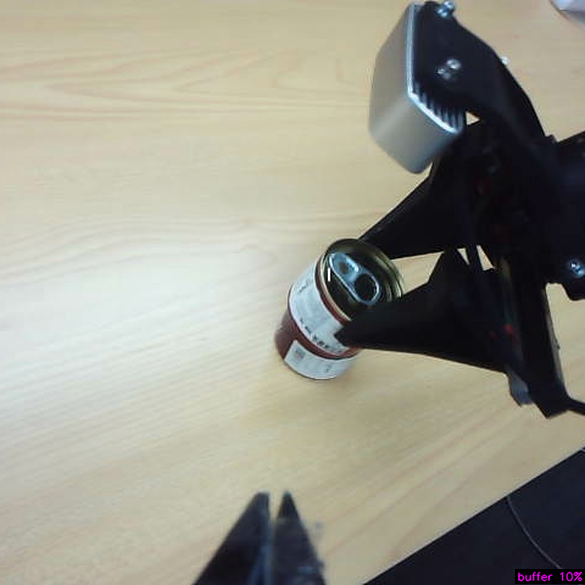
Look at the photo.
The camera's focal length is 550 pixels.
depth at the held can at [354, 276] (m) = 0.30
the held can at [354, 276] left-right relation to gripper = right
